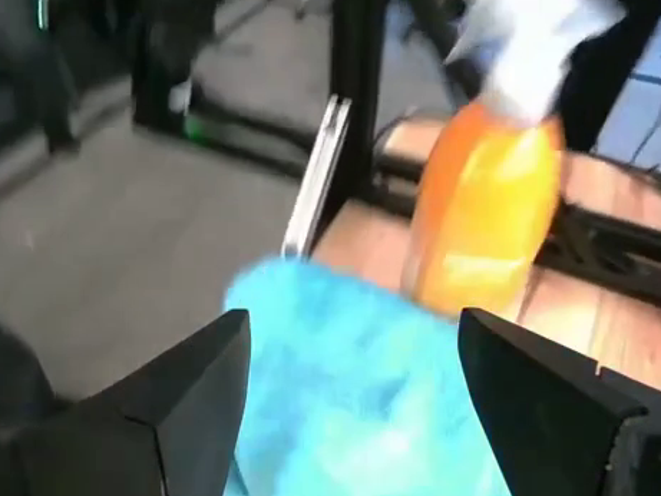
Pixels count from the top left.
Q: What's the range from the camera to the blue towel @ [296, 300]?
A: 34.7 centimeters
Q: point [575, 172] vs point [175, 458], which is further away
A: point [575, 172]
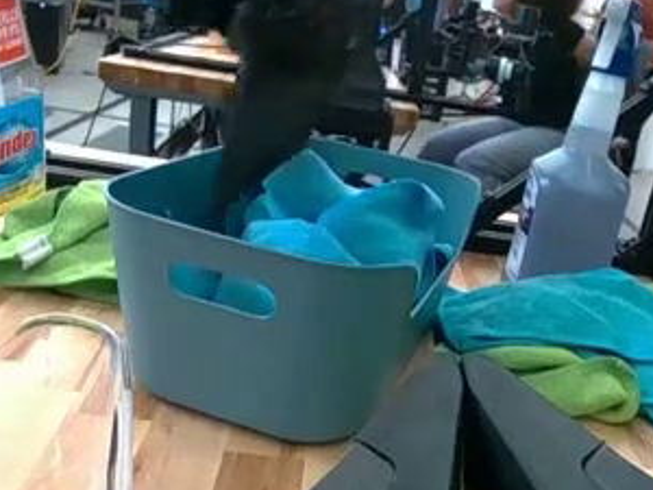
Q: What's the range from the camera to the teal basket @ [270, 314]?
A: 37.7 centimeters
Q: point [560, 445] vs point [553, 221], which is further away
A: point [553, 221]
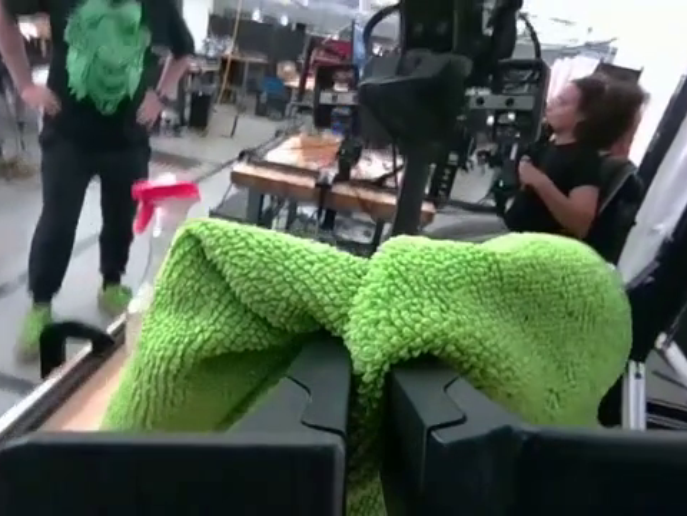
Q: What's the range from the camera to the green towel @ [355, 310]?
A: 9.2 centimeters
Q: point [584, 179] vs point [189, 129], which is further away
A: point [189, 129]
